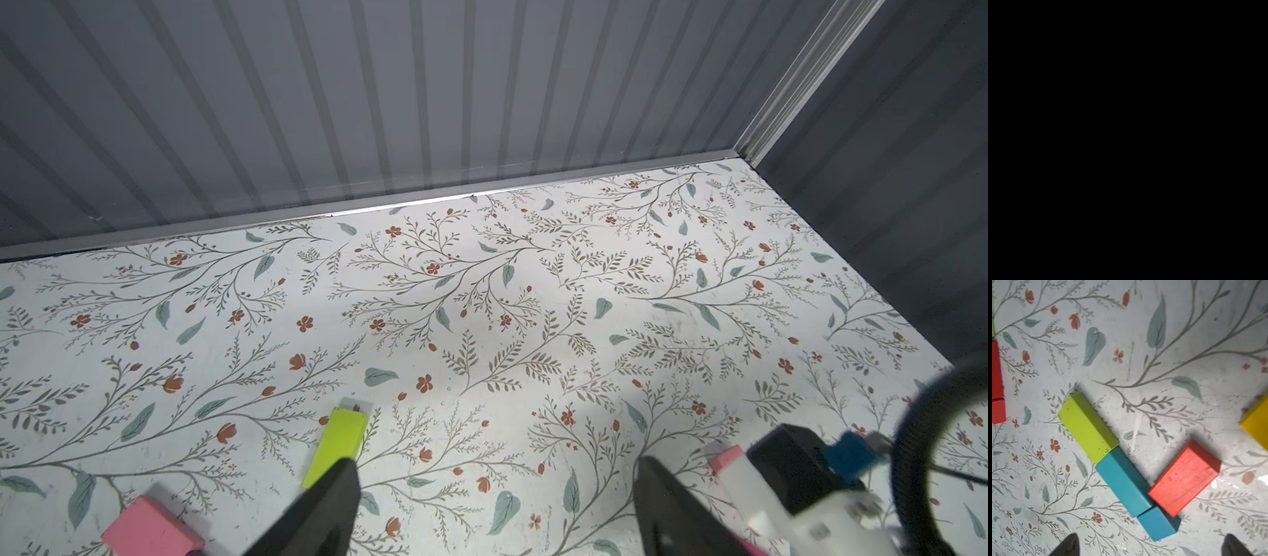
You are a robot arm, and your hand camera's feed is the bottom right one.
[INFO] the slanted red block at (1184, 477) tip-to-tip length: 6 cm.
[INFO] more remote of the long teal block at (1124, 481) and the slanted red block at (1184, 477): The long teal block.
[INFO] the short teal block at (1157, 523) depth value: 18 cm.
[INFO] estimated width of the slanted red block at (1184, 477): 3 cm.
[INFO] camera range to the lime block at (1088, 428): 18 cm.
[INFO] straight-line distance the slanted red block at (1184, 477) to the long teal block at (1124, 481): 6 cm.
